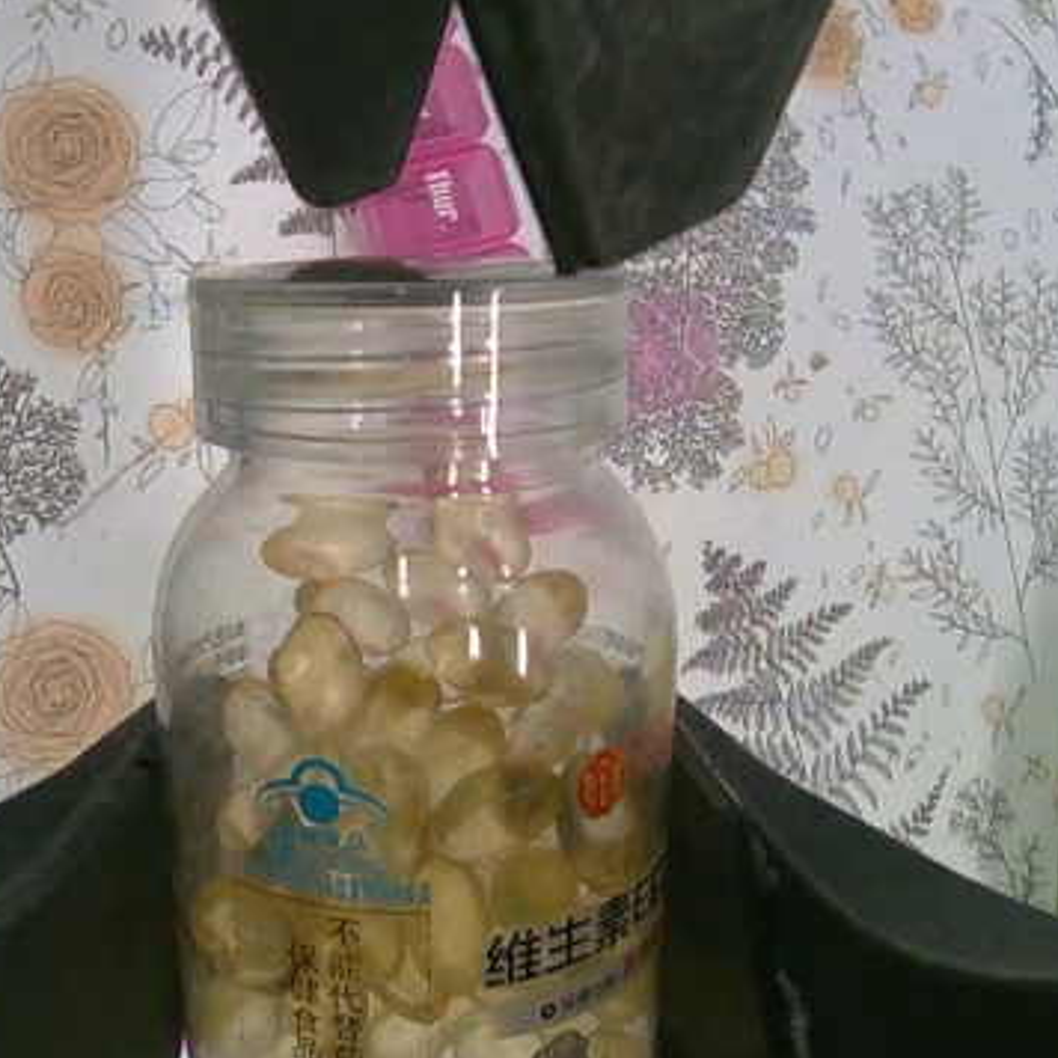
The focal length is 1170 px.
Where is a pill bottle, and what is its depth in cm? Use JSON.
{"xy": [417, 631], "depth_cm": 9.4}
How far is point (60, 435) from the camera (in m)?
0.310
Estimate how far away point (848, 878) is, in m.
0.084
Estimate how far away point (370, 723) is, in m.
0.094
